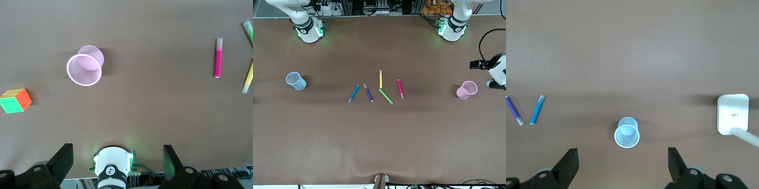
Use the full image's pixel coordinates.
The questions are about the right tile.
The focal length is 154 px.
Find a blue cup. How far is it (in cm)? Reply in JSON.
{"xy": [627, 136], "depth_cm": 60.5}
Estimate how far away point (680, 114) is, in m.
0.630
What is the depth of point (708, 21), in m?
0.578
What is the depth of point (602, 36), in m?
0.588
